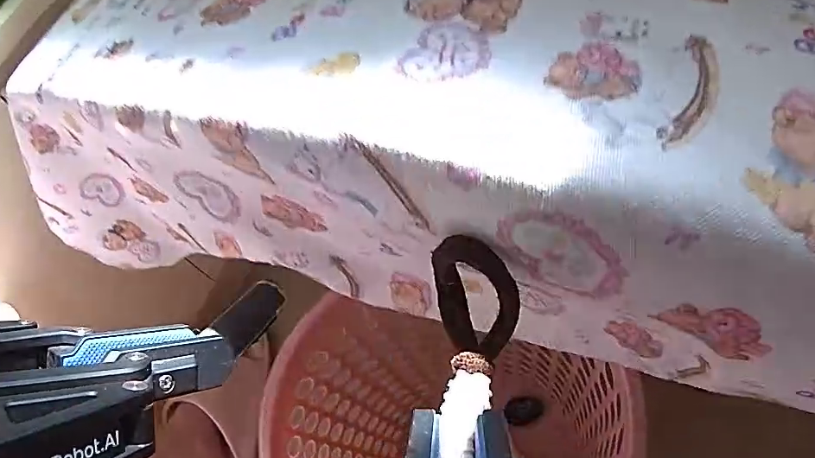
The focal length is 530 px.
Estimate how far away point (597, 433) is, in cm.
37.8
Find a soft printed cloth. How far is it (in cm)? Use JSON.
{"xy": [718, 15], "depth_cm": 12.9}
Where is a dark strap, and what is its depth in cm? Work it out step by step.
Position in the image: (459, 249)
Opposite edges: (438, 303), (518, 292)
Size in the image = √((518 - 438)² + (303 - 292)²) = 81 px
Physical size ≈ 2.3 cm
Distance = focal length × physical size / size in the image = 530 × 2.3 / 81 = 15.0 cm
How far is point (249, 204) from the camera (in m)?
0.220
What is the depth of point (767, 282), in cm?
10.4
